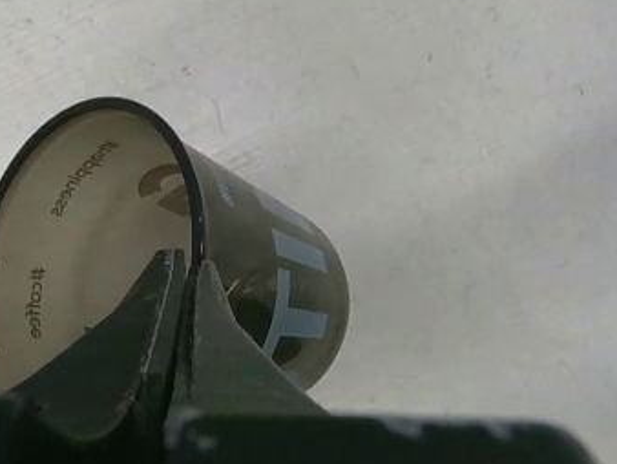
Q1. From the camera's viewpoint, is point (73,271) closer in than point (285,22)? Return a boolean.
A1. True

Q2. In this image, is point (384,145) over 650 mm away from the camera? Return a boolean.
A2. False

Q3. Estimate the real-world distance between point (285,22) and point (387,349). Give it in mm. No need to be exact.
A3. 160 mm

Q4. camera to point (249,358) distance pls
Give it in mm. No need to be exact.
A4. 92 mm

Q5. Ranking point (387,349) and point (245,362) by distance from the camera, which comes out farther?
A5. Point (387,349)

